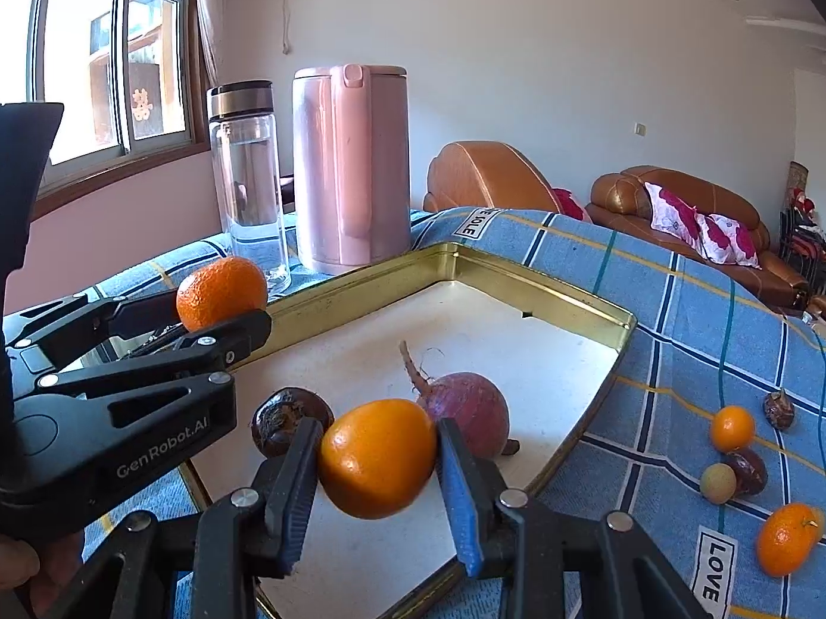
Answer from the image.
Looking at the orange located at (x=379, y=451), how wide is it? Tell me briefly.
Something like 0.038 m.
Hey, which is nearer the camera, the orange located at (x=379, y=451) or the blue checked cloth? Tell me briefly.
It's the orange.
